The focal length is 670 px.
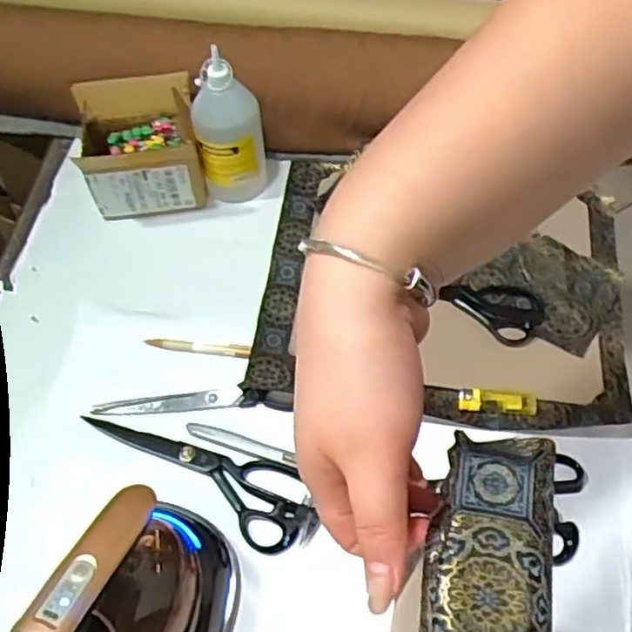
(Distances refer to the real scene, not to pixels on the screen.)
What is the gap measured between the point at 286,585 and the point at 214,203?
0.450m

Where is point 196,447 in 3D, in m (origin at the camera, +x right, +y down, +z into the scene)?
(-0.117, 0.129, 0.659)

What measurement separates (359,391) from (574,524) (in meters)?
0.449

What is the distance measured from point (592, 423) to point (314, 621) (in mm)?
323

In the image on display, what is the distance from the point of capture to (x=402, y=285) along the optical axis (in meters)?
0.275

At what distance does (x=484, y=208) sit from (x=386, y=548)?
146 mm

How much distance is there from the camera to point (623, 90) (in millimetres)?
286

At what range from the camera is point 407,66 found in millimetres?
806

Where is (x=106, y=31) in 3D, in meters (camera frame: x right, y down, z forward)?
(-0.249, -0.338, 0.798)

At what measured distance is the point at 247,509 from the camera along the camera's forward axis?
62.8 cm

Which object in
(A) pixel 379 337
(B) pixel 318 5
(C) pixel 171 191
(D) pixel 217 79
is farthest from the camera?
(B) pixel 318 5

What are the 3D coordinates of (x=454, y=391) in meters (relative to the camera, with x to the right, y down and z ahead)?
(0.143, 0.077, 0.691)

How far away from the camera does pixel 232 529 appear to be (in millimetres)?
620

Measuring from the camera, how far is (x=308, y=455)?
28.5 centimetres

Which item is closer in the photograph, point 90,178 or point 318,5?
point 90,178

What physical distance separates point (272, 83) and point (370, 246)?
58.7 centimetres

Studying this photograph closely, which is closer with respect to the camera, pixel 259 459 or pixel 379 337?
pixel 379 337

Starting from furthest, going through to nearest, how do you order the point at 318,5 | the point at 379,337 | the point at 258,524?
the point at 318,5
the point at 258,524
the point at 379,337

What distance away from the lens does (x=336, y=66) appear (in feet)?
2.618

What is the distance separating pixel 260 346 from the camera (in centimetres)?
71.2

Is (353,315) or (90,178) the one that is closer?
(353,315)

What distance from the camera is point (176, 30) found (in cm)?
80.3

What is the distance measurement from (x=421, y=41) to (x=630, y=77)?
57.3 centimetres
